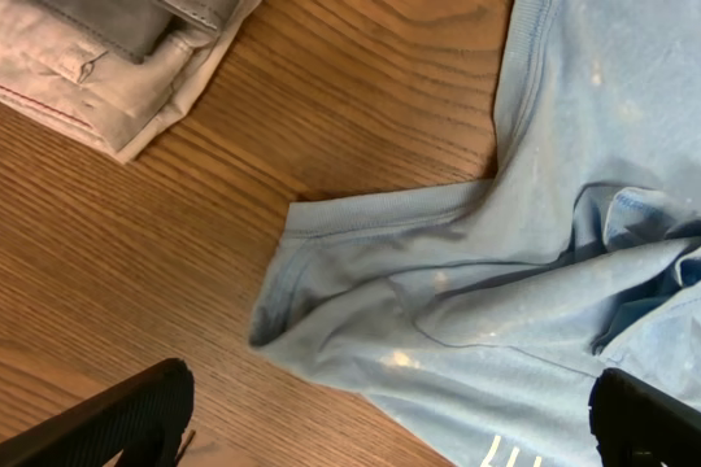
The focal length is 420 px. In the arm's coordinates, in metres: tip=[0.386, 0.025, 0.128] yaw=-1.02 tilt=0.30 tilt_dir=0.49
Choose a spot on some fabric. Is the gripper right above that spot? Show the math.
Fabric: pixel (458, 297)
Spot straight below the gripper: (388, 260)
Offset right in the picture ≈ 0.038 m
Offset up in the picture ≈ -0.021 m
Picture right, in the arm's axes = (cos(yaw), sin(yaw)) = (cos(-1.02), sin(-1.02)) = (0.523, -0.852)
Picture up, in the arm's axes = (-sin(yaw), cos(yaw)) = (0.852, 0.523)
Move = offset right × picture right + offset up × picture up = 0.038 × (0.523, -0.852) + (-0.021) × (0.852, 0.523) = (0.002, -0.043) m
New position = tip + move = (0.386, 0.025) + (0.002, -0.043) = (0.388, -0.018) m
Length of the move = √(0.002² + (-0.043)²) = 0.043 m
Lined up (within 0.02 m)? 0.043 ≥ 0.02, so no
